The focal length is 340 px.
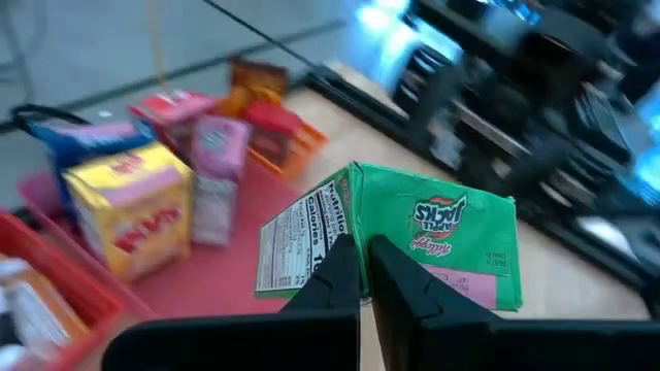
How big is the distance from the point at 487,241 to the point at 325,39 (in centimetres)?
323.8

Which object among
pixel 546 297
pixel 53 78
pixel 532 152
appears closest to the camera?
pixel 532 152

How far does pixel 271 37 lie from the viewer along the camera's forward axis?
2699 millimetres

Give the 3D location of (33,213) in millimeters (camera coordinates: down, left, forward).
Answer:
(22, 261, 288)

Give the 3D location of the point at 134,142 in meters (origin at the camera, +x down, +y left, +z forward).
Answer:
(-0.037, 0.161, 0.269)

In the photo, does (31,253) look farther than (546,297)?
No

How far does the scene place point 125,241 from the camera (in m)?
0.26

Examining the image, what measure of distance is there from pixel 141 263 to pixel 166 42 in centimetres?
230.0

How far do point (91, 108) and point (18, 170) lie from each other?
0.46m

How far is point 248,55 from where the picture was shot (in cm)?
240.1

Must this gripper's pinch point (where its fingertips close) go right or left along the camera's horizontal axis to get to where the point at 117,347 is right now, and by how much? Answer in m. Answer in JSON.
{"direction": "left", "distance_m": 0.034}

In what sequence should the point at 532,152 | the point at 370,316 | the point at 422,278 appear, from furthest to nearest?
the point at 370,316, the point at 532,152, the point at 422,278

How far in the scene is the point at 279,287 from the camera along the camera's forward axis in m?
0.13

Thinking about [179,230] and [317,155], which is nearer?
[179,230]

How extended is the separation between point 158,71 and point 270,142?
72.89 inches

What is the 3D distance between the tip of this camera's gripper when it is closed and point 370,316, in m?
0.29

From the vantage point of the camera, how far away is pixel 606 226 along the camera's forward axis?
0.66 m

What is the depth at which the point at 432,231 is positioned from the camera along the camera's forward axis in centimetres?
11.0

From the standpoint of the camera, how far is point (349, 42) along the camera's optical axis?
10.424 ft

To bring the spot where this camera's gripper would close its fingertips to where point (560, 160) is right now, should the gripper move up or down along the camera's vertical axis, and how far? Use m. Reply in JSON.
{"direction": "up", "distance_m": 0.040}

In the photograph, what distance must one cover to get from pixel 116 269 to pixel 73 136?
10.9 centimetres

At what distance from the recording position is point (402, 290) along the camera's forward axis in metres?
0.07

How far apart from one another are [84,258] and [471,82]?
0.34 meters

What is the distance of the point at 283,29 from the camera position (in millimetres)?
2870

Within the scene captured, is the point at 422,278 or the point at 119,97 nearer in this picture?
the point at 422,278

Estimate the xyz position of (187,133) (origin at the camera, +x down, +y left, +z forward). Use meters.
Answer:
(-0.055, 0.143, 0.328)

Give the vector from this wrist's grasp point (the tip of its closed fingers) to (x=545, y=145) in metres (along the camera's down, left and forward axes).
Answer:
(-0.050, -0.143, 0.130)
